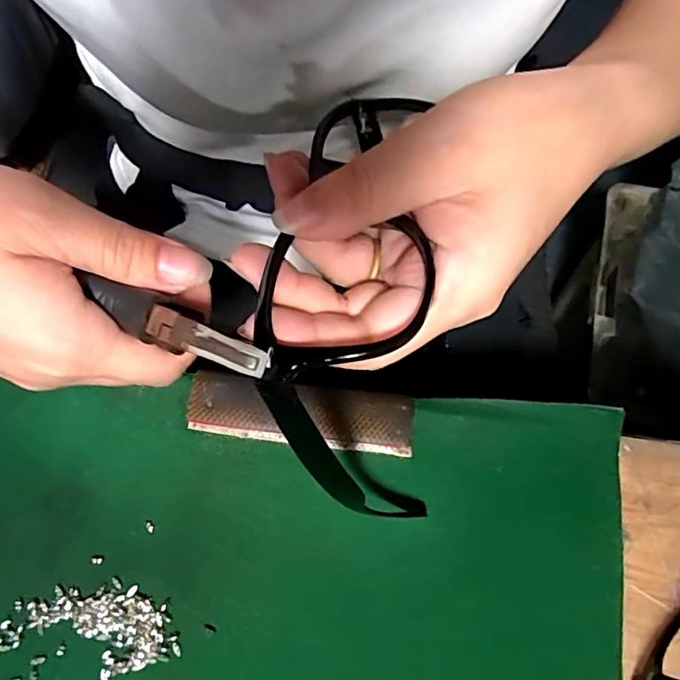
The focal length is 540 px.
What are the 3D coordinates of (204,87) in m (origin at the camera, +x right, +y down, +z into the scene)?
(-0.055, -0.098, 0.226)

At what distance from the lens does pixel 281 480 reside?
0.891 feet

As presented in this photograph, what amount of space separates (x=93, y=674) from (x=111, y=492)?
8.5 cm

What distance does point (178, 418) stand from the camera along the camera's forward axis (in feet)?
0.919

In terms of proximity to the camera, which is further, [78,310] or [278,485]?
[278,485]

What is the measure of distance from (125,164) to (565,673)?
40.3 centimetres

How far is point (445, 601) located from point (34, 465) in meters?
0.220

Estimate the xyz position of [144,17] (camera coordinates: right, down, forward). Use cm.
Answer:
(-7.2, -11.4, 20.7)

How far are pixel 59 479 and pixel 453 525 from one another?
20.4 centimetres

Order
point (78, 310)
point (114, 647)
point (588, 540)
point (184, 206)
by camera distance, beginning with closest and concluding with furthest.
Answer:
point (78, 310), point (114, 647), point (588, 540), point (184, 206)

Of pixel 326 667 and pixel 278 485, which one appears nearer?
pixel 326 667

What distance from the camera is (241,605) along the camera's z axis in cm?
24.3

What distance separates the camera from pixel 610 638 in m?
0.247

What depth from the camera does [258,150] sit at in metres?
0.317

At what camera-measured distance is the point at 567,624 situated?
0.249m

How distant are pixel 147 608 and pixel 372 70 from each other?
0.254 metres

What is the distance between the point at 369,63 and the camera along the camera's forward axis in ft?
0.745

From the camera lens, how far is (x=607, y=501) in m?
0.274

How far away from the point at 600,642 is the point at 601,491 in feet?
0.236

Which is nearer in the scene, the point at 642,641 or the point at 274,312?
the point at 274,312

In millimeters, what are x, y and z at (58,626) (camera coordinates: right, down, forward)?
(-134, 136, 230)

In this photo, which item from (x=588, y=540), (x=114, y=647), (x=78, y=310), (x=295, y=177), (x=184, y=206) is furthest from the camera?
(x=184, y=206)

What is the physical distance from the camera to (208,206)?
354mm
